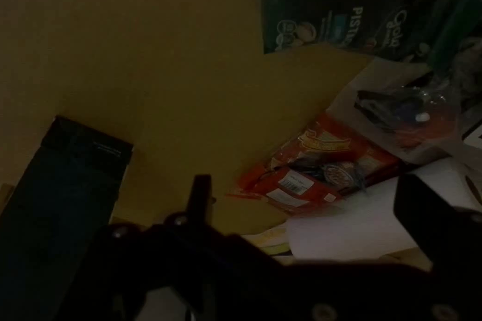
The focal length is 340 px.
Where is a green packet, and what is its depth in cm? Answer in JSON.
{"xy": [398, 23], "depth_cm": 29.4}
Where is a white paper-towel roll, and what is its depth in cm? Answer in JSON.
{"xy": [357, 232], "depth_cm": 51.2}
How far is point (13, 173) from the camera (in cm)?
56.7
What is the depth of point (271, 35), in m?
0.281
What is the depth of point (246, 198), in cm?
58.7
